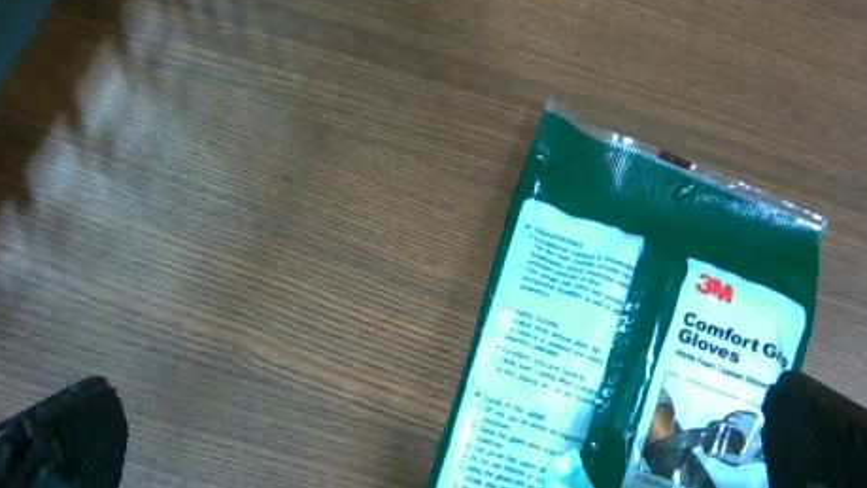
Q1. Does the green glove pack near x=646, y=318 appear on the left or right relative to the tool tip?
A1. right

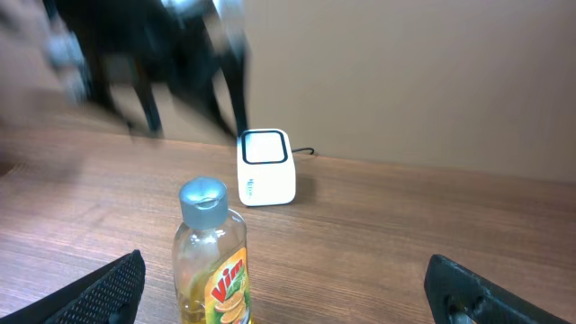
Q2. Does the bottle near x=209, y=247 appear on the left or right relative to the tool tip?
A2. left

